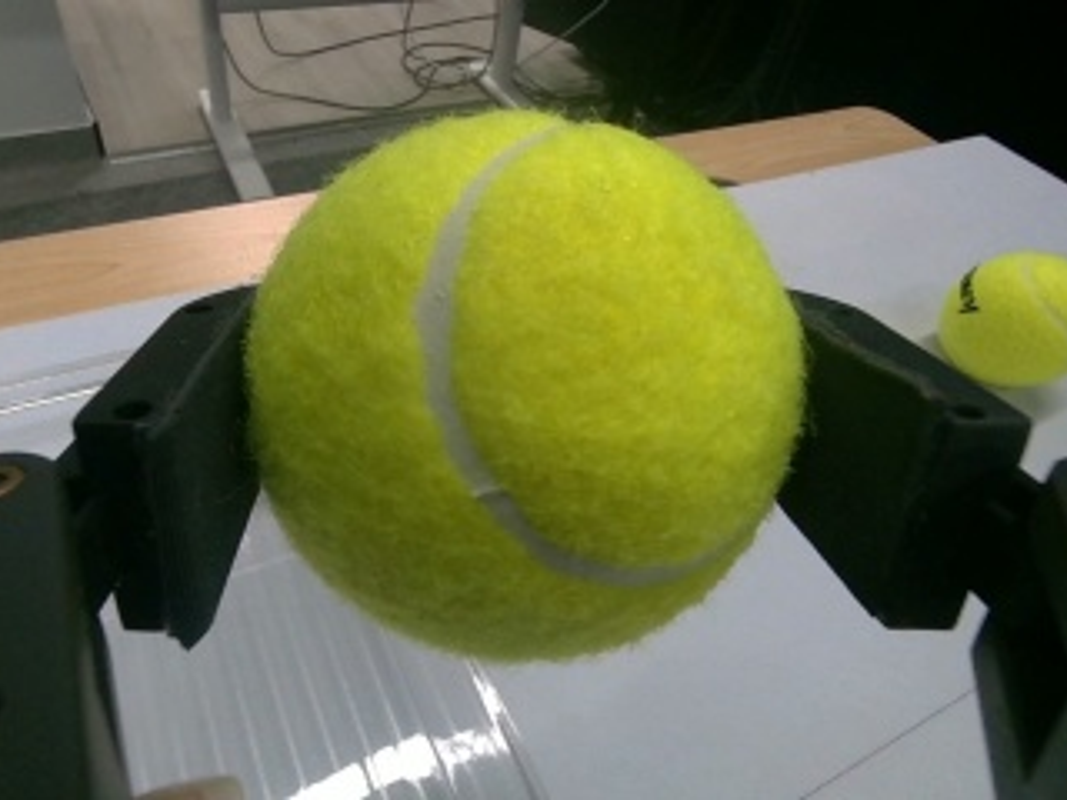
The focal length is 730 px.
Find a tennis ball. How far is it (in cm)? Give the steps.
Pixel: (1025, 318)
Endpoints: (1023, 251), (1023, 385)
Size in the image = 385 − 251 = 134 px
Real size ≈ 6.4 cm
Depth = focal length × real size ÷ size in the image = 730 × 6.4 ÷ 134 = 34.9 cm
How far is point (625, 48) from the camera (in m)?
1.90
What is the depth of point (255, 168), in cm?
161.1
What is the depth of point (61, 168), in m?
1.59
